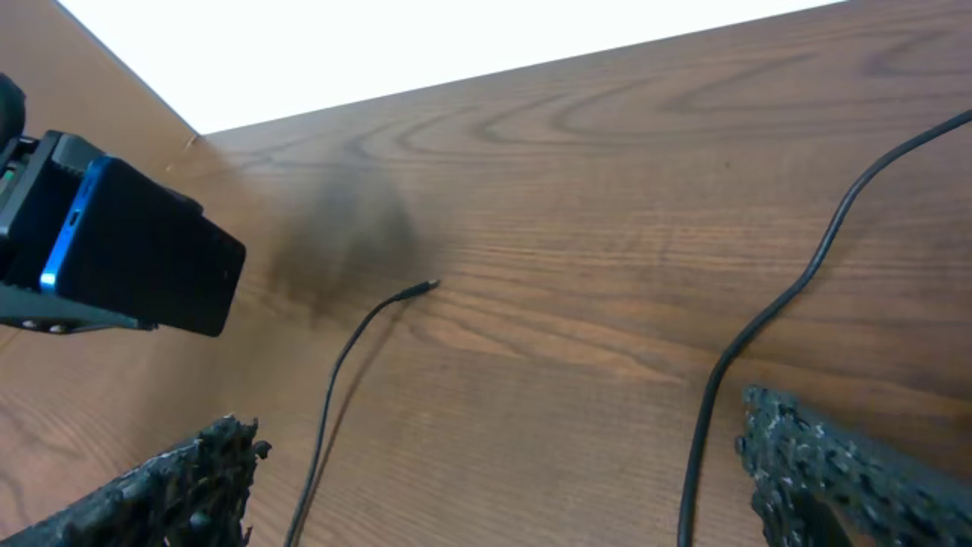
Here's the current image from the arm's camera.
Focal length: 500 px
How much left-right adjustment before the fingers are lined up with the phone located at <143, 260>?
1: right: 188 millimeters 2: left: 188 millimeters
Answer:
2
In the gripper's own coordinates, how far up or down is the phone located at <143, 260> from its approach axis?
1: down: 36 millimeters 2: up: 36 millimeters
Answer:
1
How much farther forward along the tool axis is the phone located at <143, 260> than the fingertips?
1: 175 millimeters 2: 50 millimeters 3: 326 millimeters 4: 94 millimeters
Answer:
1
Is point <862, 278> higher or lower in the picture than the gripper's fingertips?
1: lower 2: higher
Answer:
2
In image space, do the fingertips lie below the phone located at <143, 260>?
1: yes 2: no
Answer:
1
